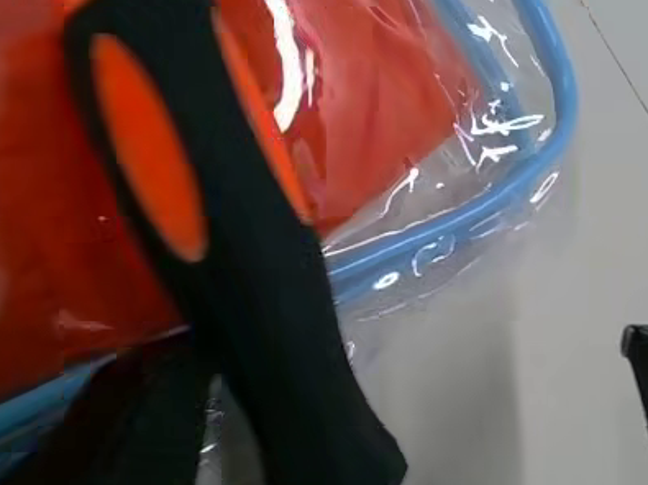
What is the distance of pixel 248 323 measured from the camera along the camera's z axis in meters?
0.086

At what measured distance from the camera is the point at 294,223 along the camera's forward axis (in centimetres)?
8.8

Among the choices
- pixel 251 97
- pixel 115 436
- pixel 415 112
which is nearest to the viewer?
pixel 115 436

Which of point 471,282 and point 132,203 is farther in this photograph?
point 471,282

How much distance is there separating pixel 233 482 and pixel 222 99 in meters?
0.058

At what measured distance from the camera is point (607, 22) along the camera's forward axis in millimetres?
203

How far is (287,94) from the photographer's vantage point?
0.384ft

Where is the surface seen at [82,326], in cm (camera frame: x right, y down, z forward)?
(-3.4, 1.2, 9.4)

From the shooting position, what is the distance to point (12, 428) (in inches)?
3.39

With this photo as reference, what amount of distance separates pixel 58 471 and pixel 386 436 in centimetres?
5.0

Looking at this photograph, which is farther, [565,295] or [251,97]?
[565,295]

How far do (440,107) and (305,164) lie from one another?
0.112ft

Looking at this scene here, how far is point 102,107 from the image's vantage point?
87 mm

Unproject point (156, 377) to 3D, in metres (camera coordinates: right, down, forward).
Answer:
(-0.020, 0.016, 0.077)

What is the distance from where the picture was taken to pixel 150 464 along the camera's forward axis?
72 millimetres

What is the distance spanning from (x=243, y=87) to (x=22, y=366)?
0.049 meters

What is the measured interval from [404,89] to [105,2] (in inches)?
2.40

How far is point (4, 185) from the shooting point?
9.5 cm

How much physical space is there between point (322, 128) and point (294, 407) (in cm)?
5.3

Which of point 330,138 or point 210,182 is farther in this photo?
point 330,138

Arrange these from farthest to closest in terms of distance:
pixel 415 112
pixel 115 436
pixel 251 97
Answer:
pixel 415 112 → pixel 251 97 → pixel 115 436

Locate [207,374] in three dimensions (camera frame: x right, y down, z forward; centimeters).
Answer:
(-1.7, 1.9, 9.4)

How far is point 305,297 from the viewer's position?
88 mm
